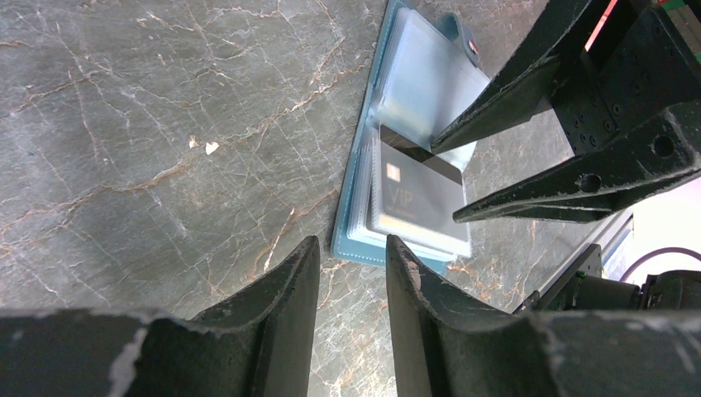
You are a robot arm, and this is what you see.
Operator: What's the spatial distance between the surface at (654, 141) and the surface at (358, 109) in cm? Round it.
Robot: 13
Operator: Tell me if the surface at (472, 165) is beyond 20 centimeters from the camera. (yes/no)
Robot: Yes
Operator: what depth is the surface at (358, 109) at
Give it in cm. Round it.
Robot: 20
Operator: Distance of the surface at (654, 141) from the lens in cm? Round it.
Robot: 13
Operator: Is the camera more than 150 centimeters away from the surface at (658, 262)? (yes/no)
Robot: No
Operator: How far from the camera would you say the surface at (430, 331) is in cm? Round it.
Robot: 6
